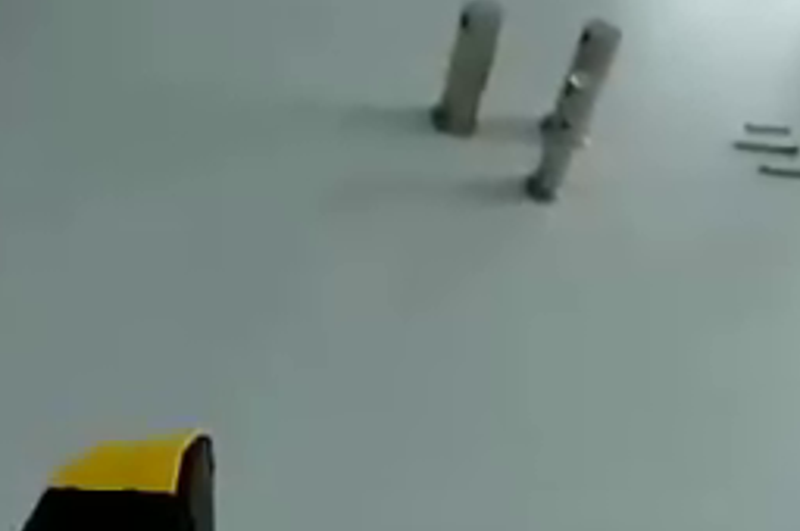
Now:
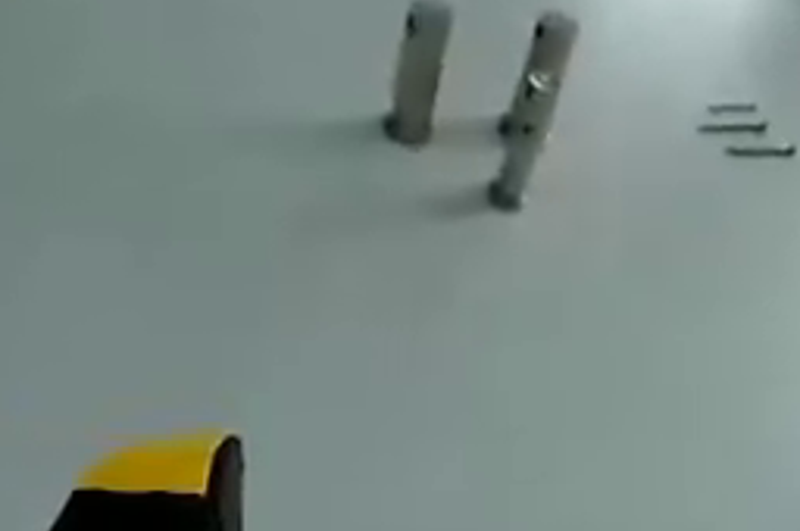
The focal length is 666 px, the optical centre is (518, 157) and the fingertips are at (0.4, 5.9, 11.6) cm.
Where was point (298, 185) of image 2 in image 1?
[343, 165]
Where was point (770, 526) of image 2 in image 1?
[779, 528]
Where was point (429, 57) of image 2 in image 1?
[480, 55]
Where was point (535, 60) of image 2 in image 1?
[579, 64]
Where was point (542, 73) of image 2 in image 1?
[582, 74]
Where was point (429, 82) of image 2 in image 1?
[478, 79]
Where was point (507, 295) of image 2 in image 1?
[534, 283]
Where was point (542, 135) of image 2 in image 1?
[579, 135]
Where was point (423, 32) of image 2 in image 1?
[475, 31]
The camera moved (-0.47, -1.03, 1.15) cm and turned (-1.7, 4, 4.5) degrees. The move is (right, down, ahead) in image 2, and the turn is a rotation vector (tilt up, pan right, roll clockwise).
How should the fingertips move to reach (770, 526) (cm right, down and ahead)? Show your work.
Match in image 1: (779, 528)
Lens distortion: too large to triangulate
Depth ≈ 19.6 cm
Right of the camera ≈ 8.8 cm
Down from the camera ≈ 13.0 cm
From the fingertips = (right, down, depth) − fingertips = (8.8, 13.0, 19.6) − (0.4, 5.9, 11.6) = (8.4, 7.1, 8.0) cm
If I closed now, would that point be between the fingertips? no
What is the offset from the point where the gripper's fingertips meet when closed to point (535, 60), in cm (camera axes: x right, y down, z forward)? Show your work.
Match in image 1: (579, 64)
Lens distortion: small
Without the rotation = (579, 64) rotated by (1.7, -4, -4.5) degrees = (524, 41)
Shift in y = 41 − 60 = -19 px
Pixels from centre = 41 − 157 = -116 px
Depth = (focal length × move down − pixels from centre × move ahead) / shift = (666 × (-1.03) − (-116) × 1.15) / (-19) = (-685.98 − (-133.4)) / (-19) = -552.58 / (-19) = 29.1 cm
Right of the camera = (x − centre x) × depth / focal length = (535 − 518) × 29.1 / 666 = 0.7 cm
Down from the camera = (y − centre y) × depth / focal length = (60 − 157) × 29.1 / 666 = -4.2 cm
From the fingertips = (right, down, depth) − fingertips = (0.7, -4.2, 29.1) − (0.4, 5.9, 11.6) = (0.3, -10.1, 17.5) cm
If I closed now, would that point be between the fingertips? no
